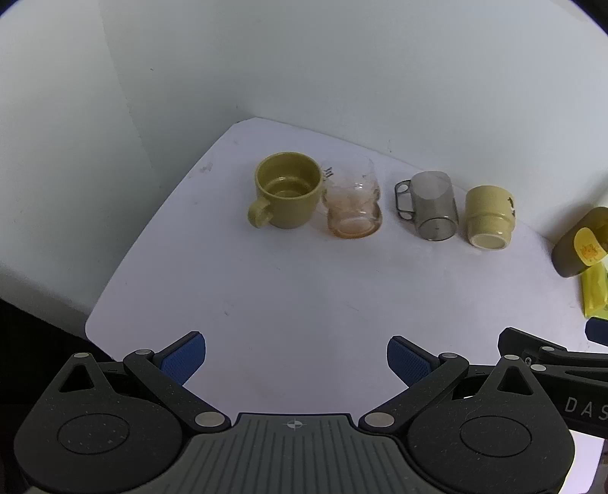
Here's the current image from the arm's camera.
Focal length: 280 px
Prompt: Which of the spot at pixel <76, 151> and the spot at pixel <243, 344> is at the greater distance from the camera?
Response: The spot at pixel <76, 151>

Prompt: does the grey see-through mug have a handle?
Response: yes, it has a handle on its left side.

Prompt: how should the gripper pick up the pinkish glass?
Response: gently, around its sides

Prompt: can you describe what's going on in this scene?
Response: a dark two-fingered gripper is open over a white table next to a pale wall. several cups and glasses stand towards the back, including an olive-yellow mug, a pinkish glass, a grey see-through mug and a cream-coloured cup. there's also a darker cup and something bright yellow at the right edge.

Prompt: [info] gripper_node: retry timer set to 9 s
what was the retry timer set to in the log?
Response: the retry timer was set to 9 s.

